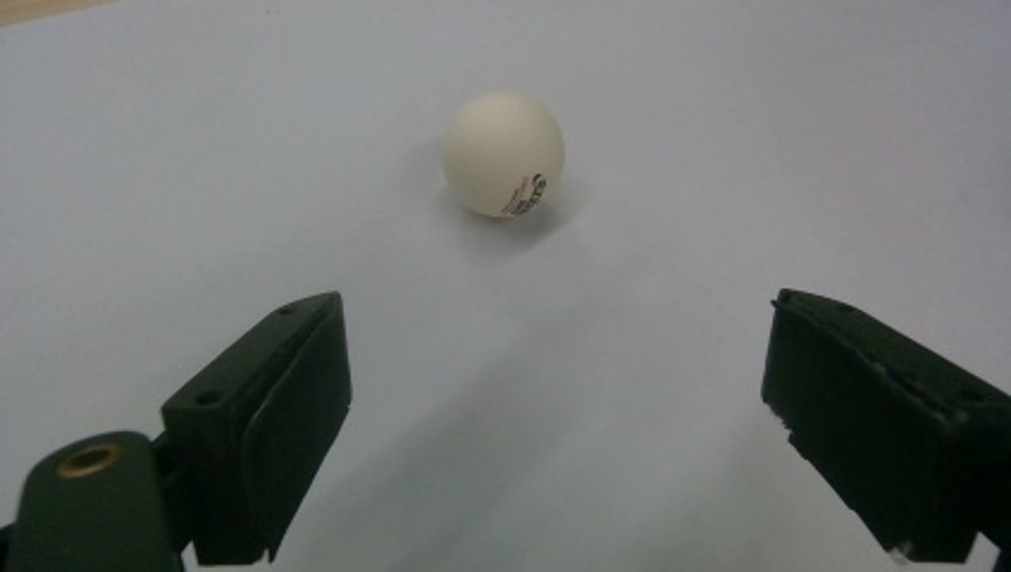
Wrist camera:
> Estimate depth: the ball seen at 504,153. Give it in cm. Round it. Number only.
15
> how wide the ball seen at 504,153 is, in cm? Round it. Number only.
4
